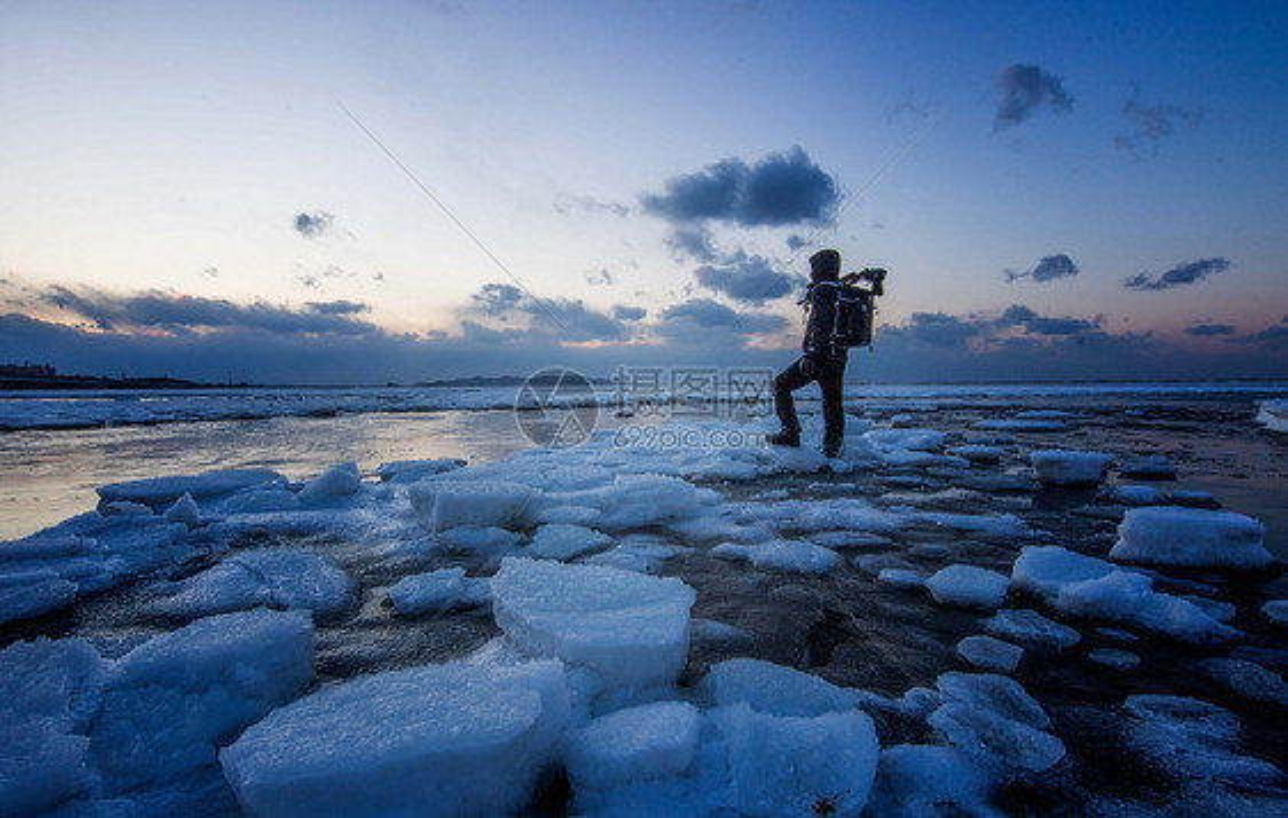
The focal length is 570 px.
lens-to-ice chunk at (198, 693) distance (metres) = 1.75
closest to lens, the ice floe at (1110, 594) or the person at (817, 363) = ice floe
the dark jacket distance from viewpoint (metres) = 4.72
the dark pant z distance from camera (metres) = 4.84
point (207, 690) distance to camera (metres) = 1.75
point (1151, 525) distance from lens (metres) = 2.52
